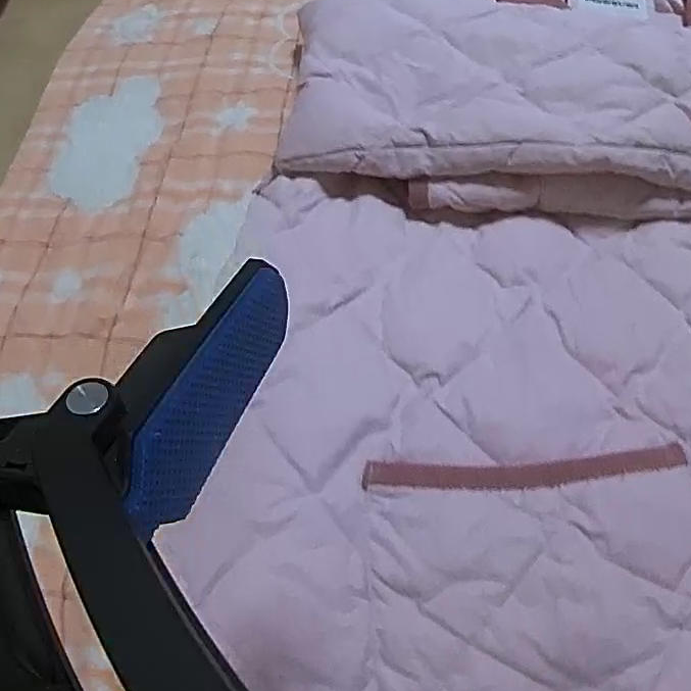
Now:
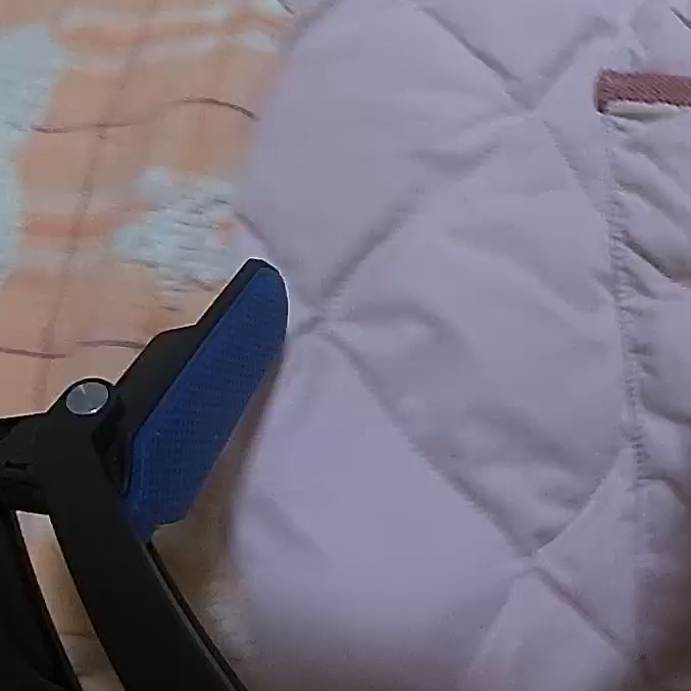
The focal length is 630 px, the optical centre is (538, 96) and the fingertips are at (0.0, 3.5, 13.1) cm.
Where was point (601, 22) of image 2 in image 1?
[373, 422]
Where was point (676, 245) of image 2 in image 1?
[401, 577]
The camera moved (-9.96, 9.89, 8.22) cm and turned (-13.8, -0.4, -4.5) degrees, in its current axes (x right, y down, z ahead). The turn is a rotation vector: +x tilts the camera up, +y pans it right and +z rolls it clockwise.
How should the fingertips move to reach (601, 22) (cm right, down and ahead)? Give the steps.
Same point in image 1: (373, 422)
Lens distortion: too large to triangulate
Depth by eye ≈ 19.0 cm
Right of the camera = (x - centre x) * depth / focal length = (601 - 538) * 19.0 / 630 = 1.9 cm
Down from the camera = (y - centre y) * depth / focal length = (22 - 96) * 19.0 / 630 = -2.2 cm
Offset = (right, down, depth) - fingertips = (1.9, -2.2, 19.0) - (0.0, 3.5, 13.1) = (1.9, -5.7, 5.9) cm
Would the fingertips close on that exact spot? no
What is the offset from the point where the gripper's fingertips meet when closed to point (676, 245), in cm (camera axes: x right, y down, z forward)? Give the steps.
Same point in image 1: (401, 577)
Lens distortion: too large to triangulate
Depth by eye ≈ 14.9 cm
Right of the camera ≈ 3.4 cm
Down from the camera ≈ 3.7 cm
Offset = (right, down, depth) - fingertips = (3.4, 3.7, 14.9) - (0.0, 3.5, 13.1) = (3.4, 0.2, 1.8) cm
Would the fingertips close on that exact spot? no
